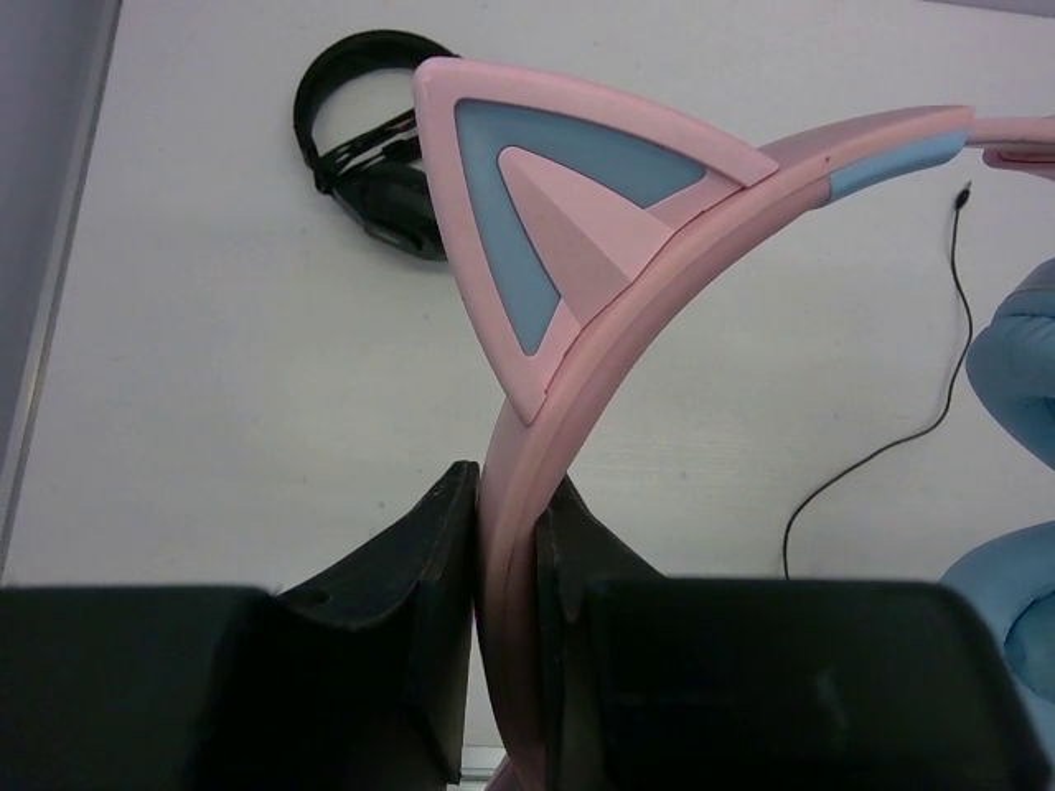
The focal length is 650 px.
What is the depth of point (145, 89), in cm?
53.3
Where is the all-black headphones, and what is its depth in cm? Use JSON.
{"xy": [368, 173], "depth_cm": 48.0}
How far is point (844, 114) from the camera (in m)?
0.602
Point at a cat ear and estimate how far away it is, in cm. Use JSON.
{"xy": [562, 177], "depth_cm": 8.8}
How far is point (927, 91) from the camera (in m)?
0.616
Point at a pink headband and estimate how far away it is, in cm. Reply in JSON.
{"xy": [623, 251], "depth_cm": 9.1}
